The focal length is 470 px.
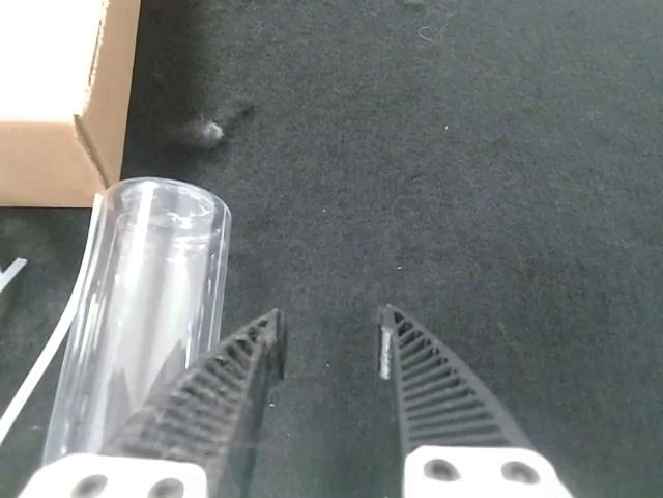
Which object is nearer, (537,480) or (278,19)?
(537,480)

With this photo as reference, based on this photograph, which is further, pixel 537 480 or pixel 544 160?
pixel 544 160

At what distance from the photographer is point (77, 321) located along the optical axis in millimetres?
172

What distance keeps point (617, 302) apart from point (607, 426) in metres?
0.055

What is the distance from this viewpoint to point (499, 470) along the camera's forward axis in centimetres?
7.8

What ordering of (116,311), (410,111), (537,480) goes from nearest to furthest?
1. (537,480)
2. (116,311)
3. (410,111)

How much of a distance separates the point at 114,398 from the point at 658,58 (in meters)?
0.315

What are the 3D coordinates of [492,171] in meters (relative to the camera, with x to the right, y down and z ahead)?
(0.078, -0.034, 0.219)

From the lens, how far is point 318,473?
166 millimetres

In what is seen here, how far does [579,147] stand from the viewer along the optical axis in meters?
0.229

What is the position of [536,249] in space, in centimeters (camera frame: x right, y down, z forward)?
(9.3, 0.2, 20.9)

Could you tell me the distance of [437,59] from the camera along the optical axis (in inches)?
9.40

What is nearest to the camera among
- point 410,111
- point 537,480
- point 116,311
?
point 537,480

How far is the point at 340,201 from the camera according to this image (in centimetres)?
20.7

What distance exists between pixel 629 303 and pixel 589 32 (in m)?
0.152

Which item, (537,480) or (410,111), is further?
(410,111)

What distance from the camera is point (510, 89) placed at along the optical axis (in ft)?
0.774

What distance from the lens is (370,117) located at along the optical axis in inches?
8.79

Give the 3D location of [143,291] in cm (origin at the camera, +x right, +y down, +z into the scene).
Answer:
(-6.5, 1.7, 16.8)

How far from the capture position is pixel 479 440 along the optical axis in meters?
0.088

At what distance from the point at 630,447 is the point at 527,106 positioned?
157 millimetres

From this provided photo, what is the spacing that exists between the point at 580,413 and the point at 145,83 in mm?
233

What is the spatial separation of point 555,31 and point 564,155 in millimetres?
78
